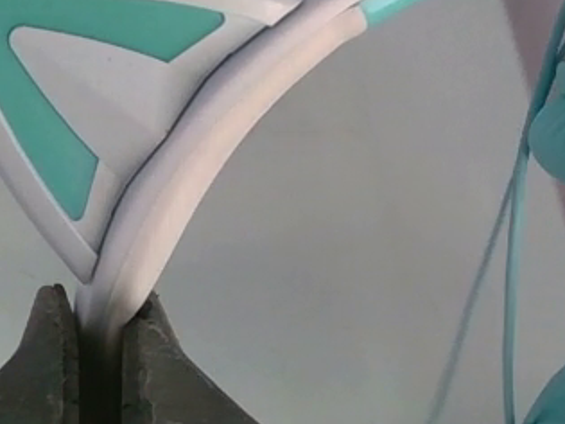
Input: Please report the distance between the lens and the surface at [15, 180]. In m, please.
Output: 0.111 m.
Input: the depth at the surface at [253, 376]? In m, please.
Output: 0.596 m.
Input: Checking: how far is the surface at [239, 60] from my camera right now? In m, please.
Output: 0.110 m.
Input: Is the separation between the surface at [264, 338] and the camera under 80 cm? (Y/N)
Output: Y.
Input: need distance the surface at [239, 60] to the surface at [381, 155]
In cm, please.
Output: 64.4 cm.
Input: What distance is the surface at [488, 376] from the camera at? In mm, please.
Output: 737 mm.
